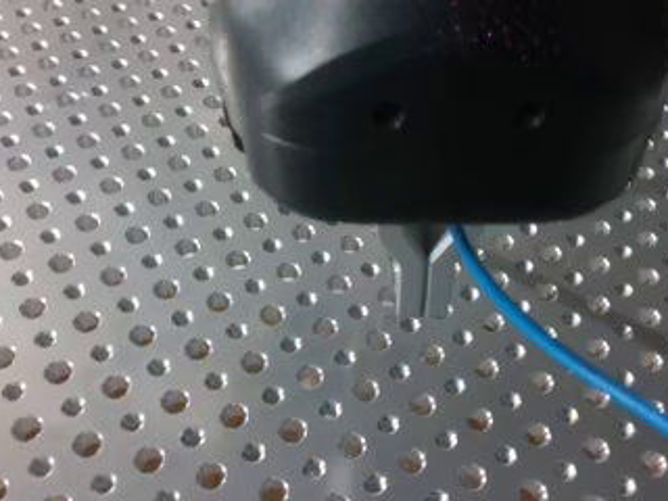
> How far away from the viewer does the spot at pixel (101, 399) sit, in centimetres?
Approximately 21.3 centimetres
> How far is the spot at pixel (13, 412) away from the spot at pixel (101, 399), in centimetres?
Approximately 2.6 centimetres
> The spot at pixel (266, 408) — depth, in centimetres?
Approximately 21.3 centimetres
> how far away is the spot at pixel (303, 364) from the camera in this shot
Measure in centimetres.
Approximately 22.3 centimetres
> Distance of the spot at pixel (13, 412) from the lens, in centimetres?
Approximately 20.9 centimetres
